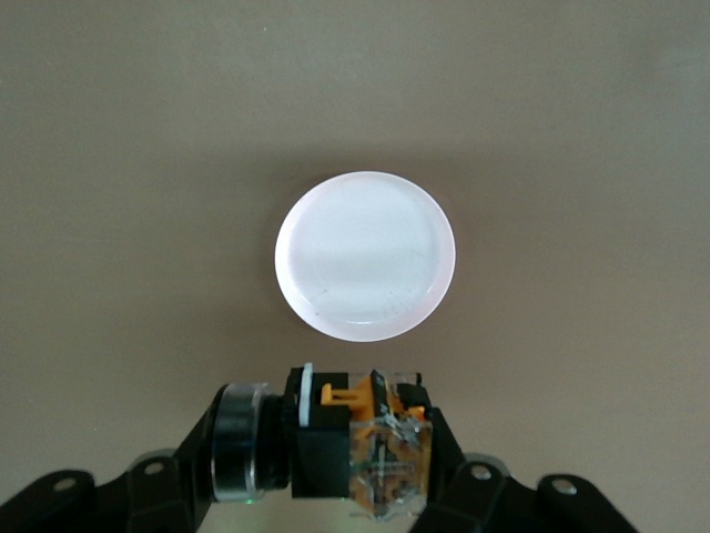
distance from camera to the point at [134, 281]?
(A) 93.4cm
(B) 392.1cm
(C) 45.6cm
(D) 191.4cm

C

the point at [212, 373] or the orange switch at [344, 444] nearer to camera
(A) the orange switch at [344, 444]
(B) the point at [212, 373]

A

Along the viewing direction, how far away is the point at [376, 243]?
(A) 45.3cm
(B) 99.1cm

A

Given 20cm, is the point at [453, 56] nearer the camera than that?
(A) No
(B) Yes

A

